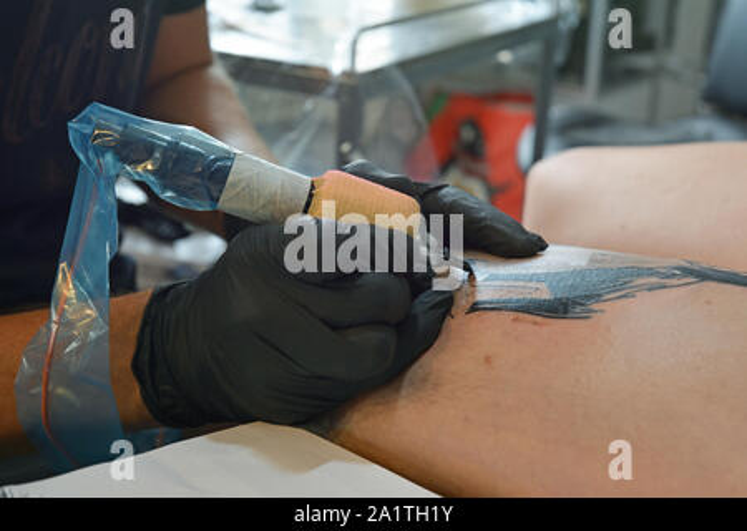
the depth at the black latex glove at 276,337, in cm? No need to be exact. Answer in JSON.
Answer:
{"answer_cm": 65}
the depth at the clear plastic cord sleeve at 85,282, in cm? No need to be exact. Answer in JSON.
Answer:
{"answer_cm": 68}
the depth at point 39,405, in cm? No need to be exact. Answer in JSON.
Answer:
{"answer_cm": 68}
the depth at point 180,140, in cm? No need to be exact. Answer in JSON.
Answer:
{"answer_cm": 68}
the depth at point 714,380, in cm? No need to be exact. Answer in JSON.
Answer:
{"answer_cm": 67}
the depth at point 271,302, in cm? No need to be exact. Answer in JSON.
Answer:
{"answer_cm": 65}
